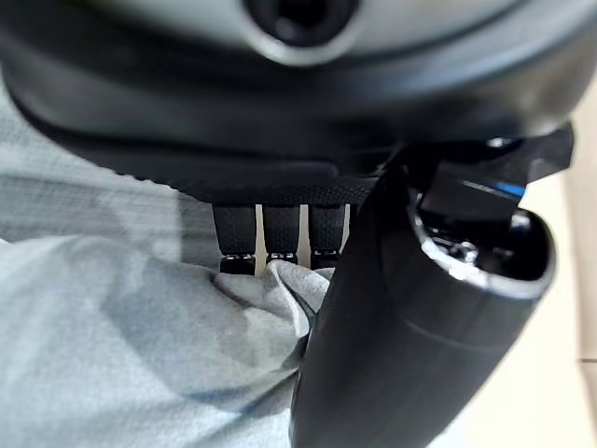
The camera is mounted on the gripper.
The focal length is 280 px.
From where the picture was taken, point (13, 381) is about 96 millimetres away.
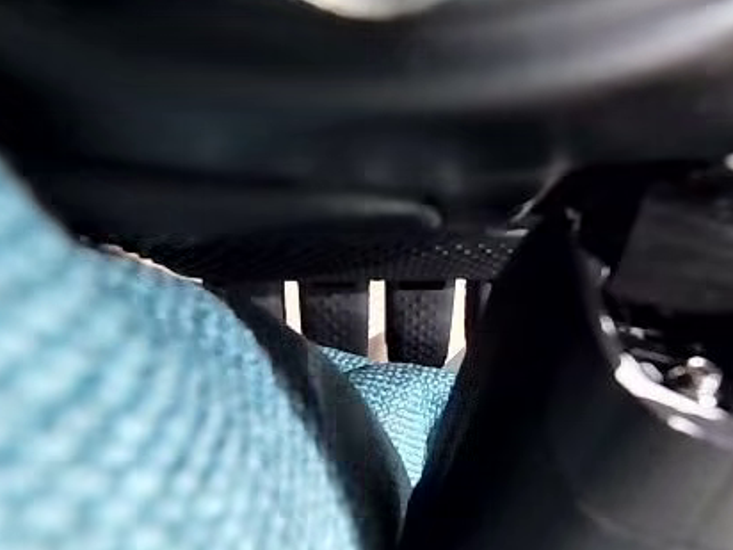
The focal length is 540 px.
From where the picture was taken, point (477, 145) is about 57 millimetres away.
